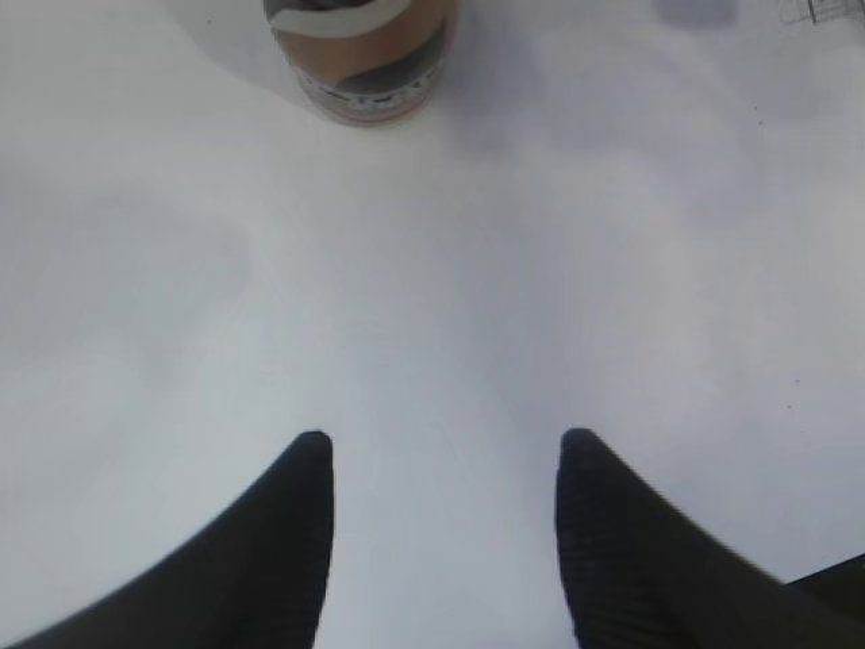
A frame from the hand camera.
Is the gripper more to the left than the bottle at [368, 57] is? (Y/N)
N
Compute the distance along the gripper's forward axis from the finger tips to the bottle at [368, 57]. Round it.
approximately 10 centimetres
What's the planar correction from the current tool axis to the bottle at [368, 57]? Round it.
2 centimetres to the left; 7 centimetres up
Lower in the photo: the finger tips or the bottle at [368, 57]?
the finger tips
